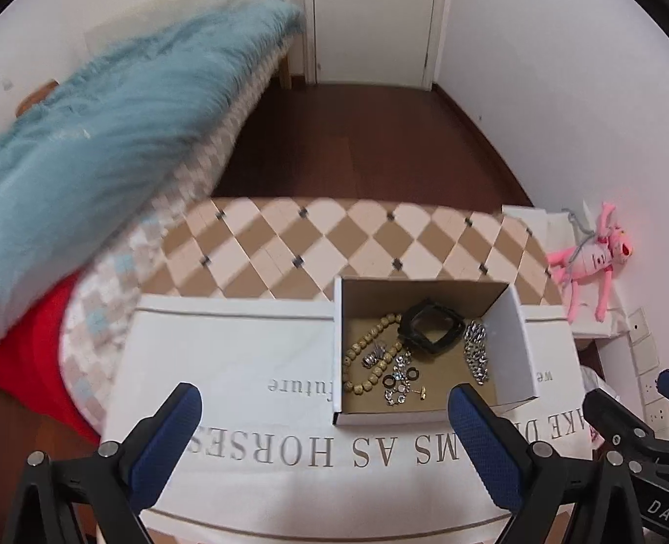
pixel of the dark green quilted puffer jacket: dark green quilted puffer jacket not found
camera distance pixel 379,63 minus the white printed cloth at 233,357 (millimetres): 1466
more distant of pixel 279,342 / pixel 467,70: pixel 467,70
